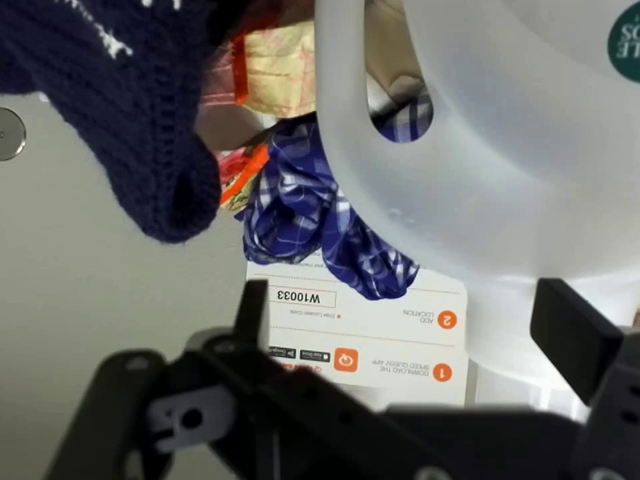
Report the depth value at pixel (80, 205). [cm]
Roughly 91.2 centimetres
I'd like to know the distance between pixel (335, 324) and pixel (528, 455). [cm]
Roughly 80.1 centimetres
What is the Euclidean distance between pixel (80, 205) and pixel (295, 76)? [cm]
Roughly 77.4 centimetres
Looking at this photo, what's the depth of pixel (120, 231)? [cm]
Roughly 91.0 centimetres
